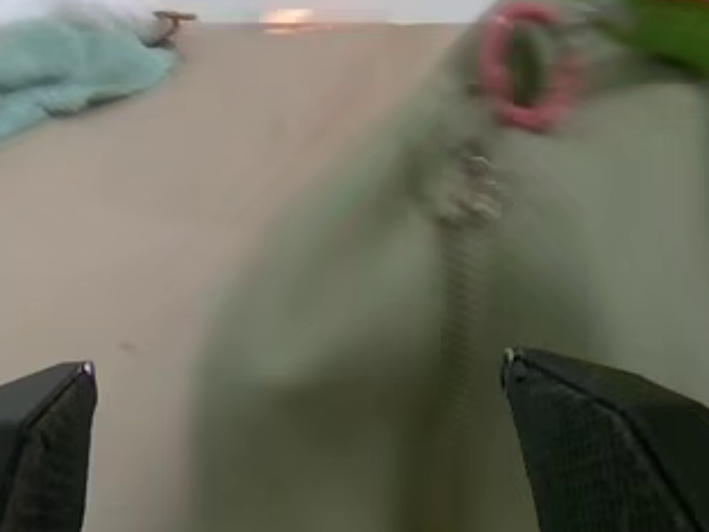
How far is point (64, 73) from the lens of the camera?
606 millimetres

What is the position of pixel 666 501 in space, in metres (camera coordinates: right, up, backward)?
(0.024, -0.018, -0.071)

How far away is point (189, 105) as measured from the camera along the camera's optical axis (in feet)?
1.945

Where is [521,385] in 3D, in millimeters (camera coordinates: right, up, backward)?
(19, -14, -106)

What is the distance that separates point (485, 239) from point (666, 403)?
6.3cm

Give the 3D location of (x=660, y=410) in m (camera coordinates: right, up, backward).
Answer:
(0.026, -0.013, -0.081)

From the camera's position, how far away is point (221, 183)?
0.494 metres

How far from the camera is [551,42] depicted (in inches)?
6.23

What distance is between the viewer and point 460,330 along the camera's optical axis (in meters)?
0.143

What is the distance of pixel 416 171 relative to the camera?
14.6cm

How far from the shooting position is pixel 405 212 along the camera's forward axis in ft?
0.478

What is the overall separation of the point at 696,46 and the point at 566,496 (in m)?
0.110

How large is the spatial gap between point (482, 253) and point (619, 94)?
0.136 ft

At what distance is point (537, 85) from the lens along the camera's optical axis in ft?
0.508

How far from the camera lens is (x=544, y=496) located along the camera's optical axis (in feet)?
0.317
